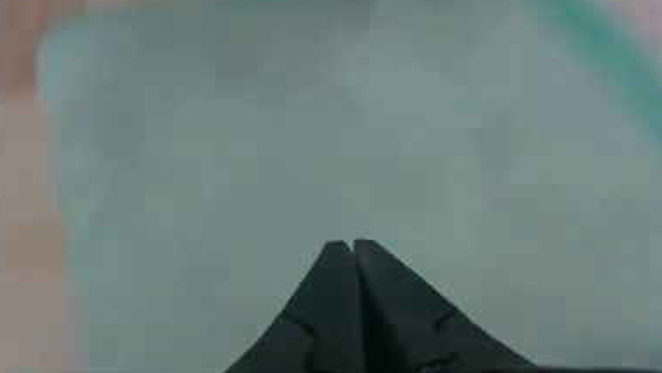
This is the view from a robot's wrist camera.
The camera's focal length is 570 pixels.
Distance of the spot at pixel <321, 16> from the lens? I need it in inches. ~9.0 inches.
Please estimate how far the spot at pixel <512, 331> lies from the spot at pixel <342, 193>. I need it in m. ~0.065 meters.
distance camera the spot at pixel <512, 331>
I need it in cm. ~16.7 centimeters.
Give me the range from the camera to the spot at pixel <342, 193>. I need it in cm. ~18.9 centimeters.
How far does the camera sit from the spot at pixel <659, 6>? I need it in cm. ~22.8 centimeters.
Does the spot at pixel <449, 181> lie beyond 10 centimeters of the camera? Yes.
